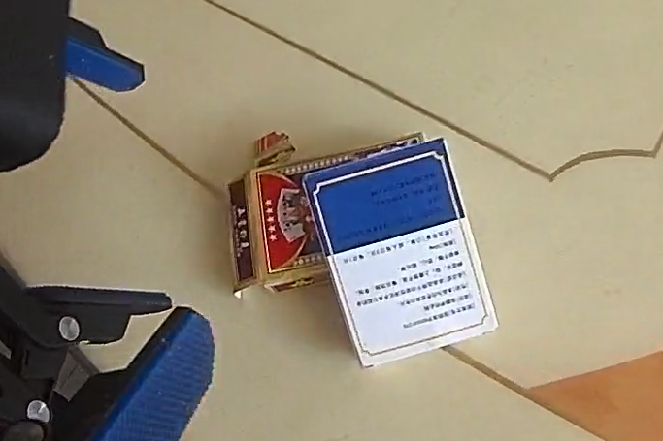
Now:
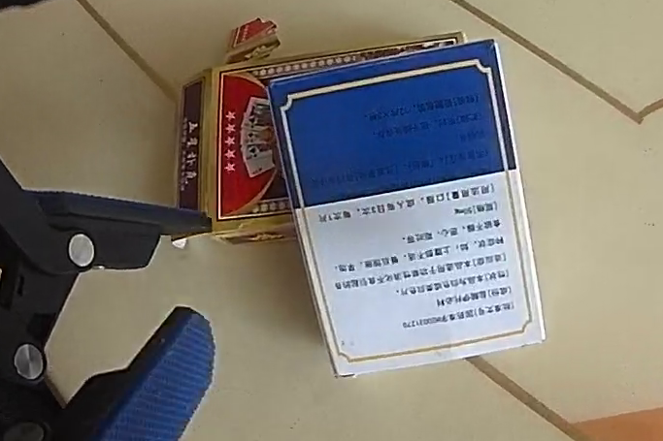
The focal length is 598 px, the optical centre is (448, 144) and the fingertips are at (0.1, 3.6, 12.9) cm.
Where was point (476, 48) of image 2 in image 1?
[432, 144]
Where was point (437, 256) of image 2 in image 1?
[421, 277]
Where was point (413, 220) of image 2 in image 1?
[403, 256]
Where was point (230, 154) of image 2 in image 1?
[272, 228]
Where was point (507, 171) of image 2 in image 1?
[460, 219]
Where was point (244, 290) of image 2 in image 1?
[289, 321]
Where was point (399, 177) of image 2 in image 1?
[392, 229]
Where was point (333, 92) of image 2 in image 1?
[342, 181]
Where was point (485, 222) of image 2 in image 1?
[450, 253]
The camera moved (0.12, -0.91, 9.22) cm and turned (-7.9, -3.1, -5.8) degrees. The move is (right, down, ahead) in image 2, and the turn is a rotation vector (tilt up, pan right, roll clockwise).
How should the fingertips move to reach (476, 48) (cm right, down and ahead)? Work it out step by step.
Match in image 1: (432, 144)
Lens distortion: too large to triangulate
Estimated depth ≈ 15.2 cm
Right of the camera = (x - centre x) · depth / focal length = (476 - 448) · 15.2 / 598 = 0.7 cm
Down from the camera = (y - centre y) · depth / focal length = (48 - 144) · 15.2 / 598 = -2.4 cm
From the fingertips = (right, down, depth) - fingertips = (0.7, -2.4, 15.2) - (0.1, 3.6, 12.9) = (0.6, -6.0, 2.3) cm
Between the fingers? no
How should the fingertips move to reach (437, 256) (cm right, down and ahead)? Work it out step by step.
Match in image 1: (421, 277)
Lens distortion: small
With the camera's turn undone = (421, 277) rotated by (7.9, 3.1, 5.8) degrees = (445, 191)
Parallax in y = 191 - 256 = -65 px
Pixels from centre = 191 - 144 = 47 px
Depth = (focal length · move down - pixels from centre · move ahead) / parallax = (598 · (-0.91) - 47 · 9.22) / (-65) = (-544.18 - 433.34) / (-65) = -977.52 / (-65) = 15.0 cm
Right of the camera = (x - centre x) · depth / focal length = (437 - 448) · 15.0 / 598 = -0.3 cm
Down from the camera = (y - centre y) · depth / focal length = (256 - 144) · 15.0 / 598 = 2.8 cm
From the fingertips = (right, down, depth) - fingertips = (-0.3, 2.8, 15.0) - (0.1, 3.6, 12.9) = (-0.4, -0.8, 2.1) cm
Between the fingers? no
